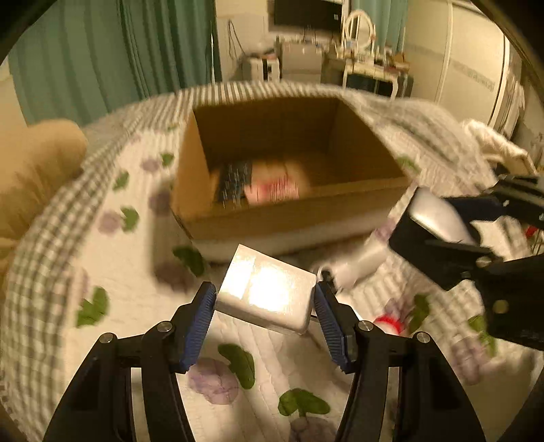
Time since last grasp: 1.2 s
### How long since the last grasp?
The last grasp was 1.2 s ago.

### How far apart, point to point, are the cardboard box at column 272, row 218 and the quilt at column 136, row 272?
0.15 m

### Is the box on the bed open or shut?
The box is open.

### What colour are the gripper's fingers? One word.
Black

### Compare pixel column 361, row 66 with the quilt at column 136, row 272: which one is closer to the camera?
The quilt at column 136, row 272

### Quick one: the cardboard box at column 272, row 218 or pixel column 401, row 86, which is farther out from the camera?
Pixel column 401, row 86

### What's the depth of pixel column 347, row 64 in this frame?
1.37 m

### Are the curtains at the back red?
No, they're green.

